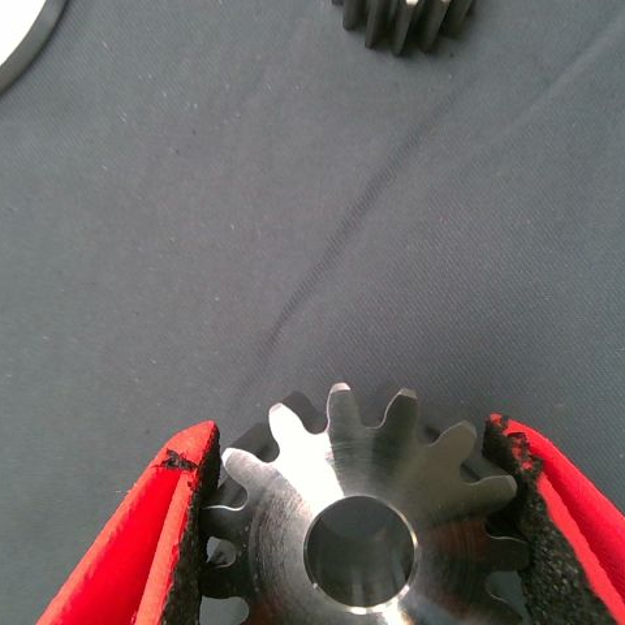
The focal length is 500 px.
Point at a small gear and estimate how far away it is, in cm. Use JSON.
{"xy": [357, 552], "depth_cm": 7.3}
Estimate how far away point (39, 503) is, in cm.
14.2
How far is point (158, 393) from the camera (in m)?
0.144
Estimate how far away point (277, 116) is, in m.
0.147
